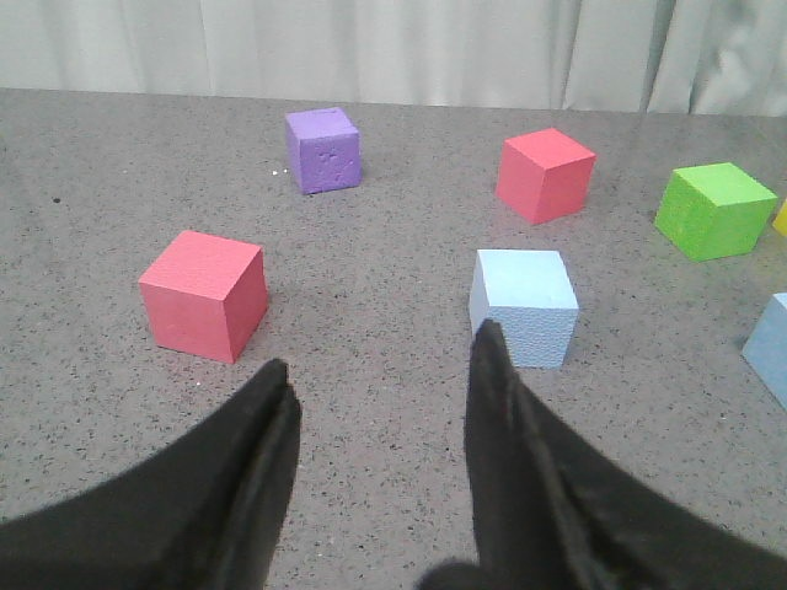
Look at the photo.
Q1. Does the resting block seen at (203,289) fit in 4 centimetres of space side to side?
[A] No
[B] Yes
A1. A

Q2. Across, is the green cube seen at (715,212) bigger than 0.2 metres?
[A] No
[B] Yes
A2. A

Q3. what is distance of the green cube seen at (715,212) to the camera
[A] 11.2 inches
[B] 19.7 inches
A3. B

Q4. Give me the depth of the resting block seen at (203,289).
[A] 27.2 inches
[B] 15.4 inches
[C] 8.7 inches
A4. B

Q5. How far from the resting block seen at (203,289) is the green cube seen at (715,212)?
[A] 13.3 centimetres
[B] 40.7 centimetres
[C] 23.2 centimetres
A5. B

